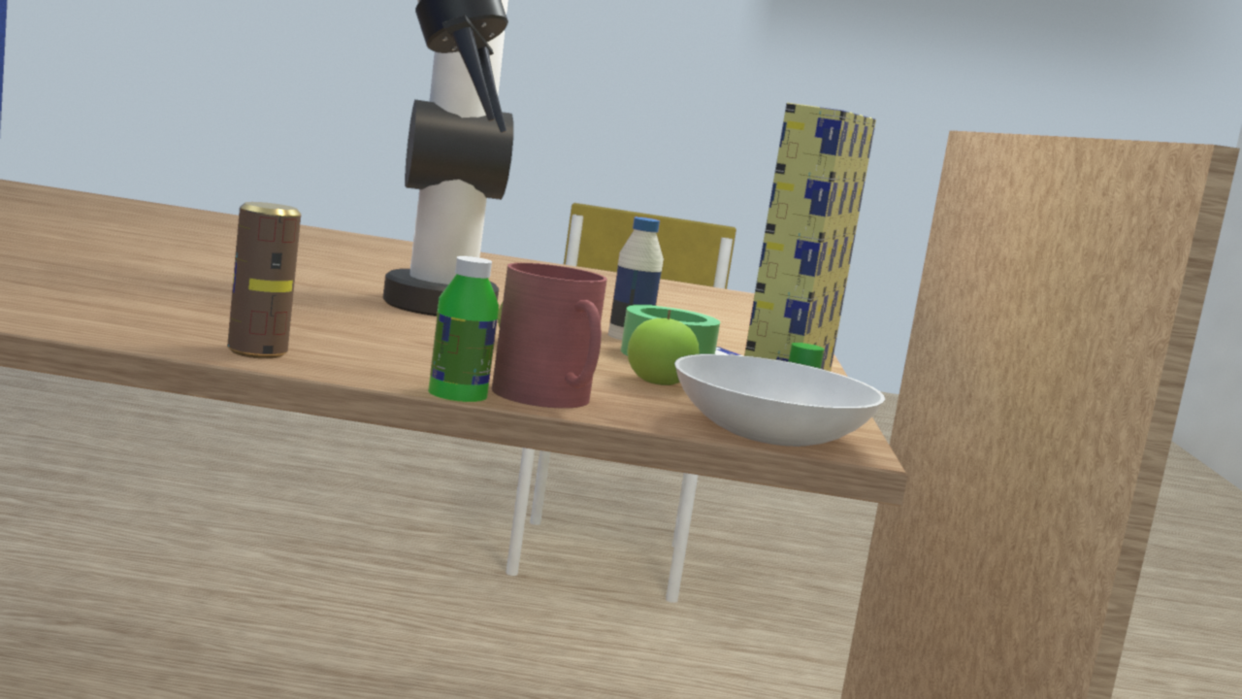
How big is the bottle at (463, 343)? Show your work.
Actual span ≈ 12.2 cm
Endpoints: (456, 400), (474, 257)
Span in the image = √((474 - 456)² + (400 - 257)²) = 144 px
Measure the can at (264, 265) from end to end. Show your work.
Actual span ≈ 13.6 cm
Endpoints: (257, 357), (270, 203)
Span in the image = √((270 - 257)² + (357 - 203)²) = 155 px
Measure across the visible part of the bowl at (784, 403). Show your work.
Actual span ≈ 16.1 cm
Endpoints: (682, 386), (871, 418)
Span in the image = √((871 - 682)² + (418 - 386)²) = 192 px
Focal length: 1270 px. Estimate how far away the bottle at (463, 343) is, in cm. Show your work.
Depth = focal length · actual span / span in the image = 1270 · 12.2 / 144 = 107.6 cm
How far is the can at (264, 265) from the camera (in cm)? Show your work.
Depth = focal length · actual span / span in the image = 1270 · 13.6 / 155 = 111.4 cm
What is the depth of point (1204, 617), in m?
3.388
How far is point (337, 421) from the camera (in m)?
4.027
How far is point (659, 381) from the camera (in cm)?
124.3
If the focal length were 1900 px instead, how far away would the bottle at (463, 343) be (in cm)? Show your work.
Depth = focal length · actual span / span in the image = 1900 · 12.2 / 144 = 161.0 cm
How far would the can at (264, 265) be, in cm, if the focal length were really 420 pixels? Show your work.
Depth = focal length · actual span / span in the image = 420 · 13.6 / 155 = 36.9 cm
